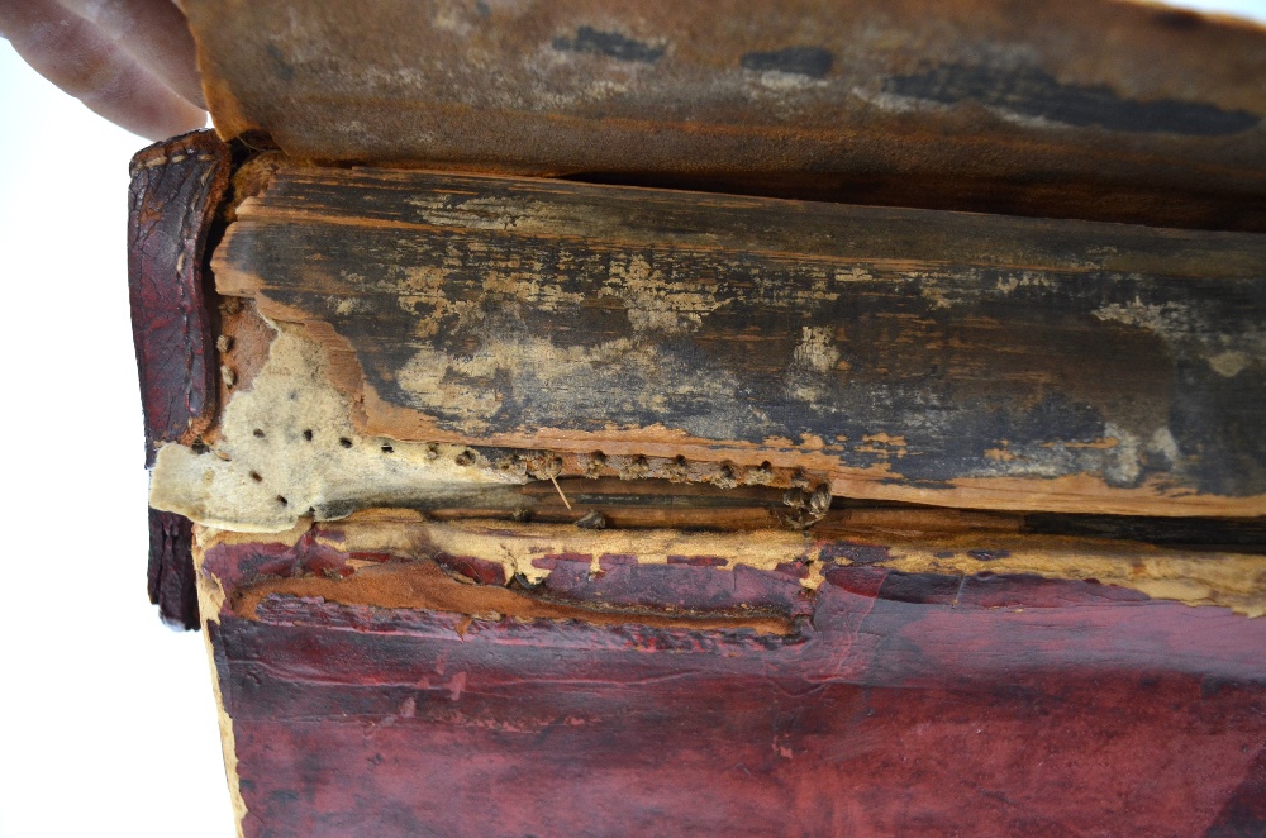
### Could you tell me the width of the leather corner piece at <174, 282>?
16 millimeters.

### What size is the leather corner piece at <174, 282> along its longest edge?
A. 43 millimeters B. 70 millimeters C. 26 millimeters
B

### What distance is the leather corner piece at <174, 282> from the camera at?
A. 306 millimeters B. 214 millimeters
B

